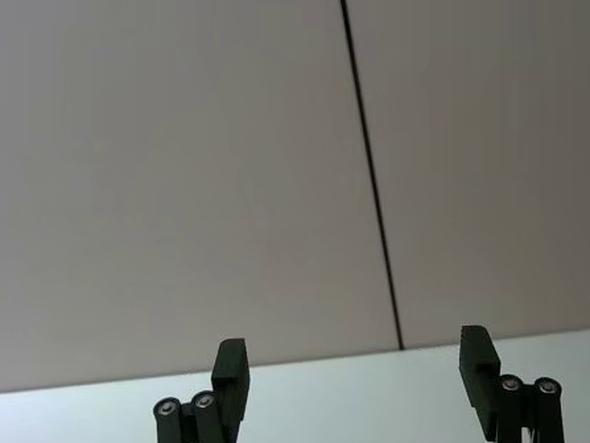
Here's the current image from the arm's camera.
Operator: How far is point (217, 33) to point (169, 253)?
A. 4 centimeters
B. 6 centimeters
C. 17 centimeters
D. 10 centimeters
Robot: C.
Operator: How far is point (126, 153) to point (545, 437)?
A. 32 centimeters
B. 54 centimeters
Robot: A.
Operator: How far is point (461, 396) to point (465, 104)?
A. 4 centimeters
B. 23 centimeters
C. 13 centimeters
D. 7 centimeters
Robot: B.
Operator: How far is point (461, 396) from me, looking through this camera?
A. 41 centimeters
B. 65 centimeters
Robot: A.
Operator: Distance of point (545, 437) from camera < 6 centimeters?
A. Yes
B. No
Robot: B.
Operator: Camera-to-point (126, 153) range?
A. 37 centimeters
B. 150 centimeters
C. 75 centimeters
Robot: A.
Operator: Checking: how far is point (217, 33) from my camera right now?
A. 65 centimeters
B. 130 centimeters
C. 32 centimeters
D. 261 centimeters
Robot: C.
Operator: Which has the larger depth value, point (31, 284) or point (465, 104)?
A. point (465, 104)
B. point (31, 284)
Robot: B.
